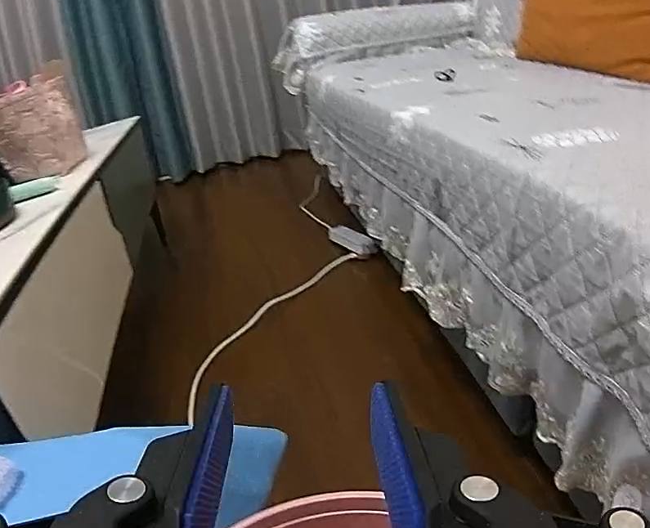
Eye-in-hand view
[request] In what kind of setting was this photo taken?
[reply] A home living area
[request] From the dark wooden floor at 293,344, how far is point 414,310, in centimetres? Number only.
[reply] 25.4
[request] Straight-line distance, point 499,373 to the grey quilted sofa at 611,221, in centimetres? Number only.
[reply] 27.1
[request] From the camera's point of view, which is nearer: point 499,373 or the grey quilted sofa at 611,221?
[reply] grey quilted sofa at 611,221
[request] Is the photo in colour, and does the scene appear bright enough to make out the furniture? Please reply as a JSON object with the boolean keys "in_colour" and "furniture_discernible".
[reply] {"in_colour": true, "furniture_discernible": true}
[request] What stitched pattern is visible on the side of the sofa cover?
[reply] A diamond quilted pattern
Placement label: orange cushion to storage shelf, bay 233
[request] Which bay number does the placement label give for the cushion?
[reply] Bay 233
